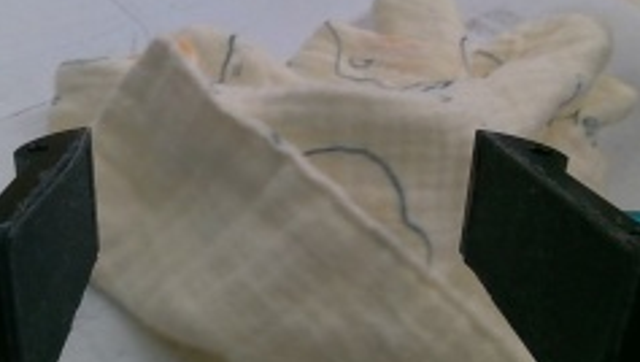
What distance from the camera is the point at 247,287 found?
0.133 metres

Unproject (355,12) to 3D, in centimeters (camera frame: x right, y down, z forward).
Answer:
(1.8, -8.9, 31.1)

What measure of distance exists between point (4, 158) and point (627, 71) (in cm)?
32.7

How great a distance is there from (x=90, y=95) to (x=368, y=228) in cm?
10.0

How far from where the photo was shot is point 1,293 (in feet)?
0.199

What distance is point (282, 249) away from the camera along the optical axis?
132mm

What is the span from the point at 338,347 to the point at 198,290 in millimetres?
35

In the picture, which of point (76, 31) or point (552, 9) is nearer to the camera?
point (76, 31)

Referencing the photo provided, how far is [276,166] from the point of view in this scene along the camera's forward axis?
132mm

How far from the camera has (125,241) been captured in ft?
0.506

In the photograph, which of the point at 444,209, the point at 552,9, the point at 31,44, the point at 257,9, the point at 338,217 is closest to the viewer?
the point at 338,217

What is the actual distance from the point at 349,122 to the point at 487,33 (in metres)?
0.208

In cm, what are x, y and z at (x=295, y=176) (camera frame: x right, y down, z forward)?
(-0.6, -0.1, 13.1)

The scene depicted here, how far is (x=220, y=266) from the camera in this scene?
13.8 cm

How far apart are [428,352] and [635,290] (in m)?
0.070

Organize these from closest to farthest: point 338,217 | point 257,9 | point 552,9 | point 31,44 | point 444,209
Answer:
point 338,217
point 444,209
point 31,44
point 257,9
point 552,9

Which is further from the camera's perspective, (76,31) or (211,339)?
(76,31)

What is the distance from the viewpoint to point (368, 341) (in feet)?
0.428

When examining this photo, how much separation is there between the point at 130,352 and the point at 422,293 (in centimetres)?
7.4

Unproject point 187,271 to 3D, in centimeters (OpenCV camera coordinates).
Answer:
(-3.3, 2.2, 14.3)

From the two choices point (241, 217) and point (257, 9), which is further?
point (257, 9)

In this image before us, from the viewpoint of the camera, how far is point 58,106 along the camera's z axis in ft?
0.581

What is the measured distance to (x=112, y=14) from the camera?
246 mm
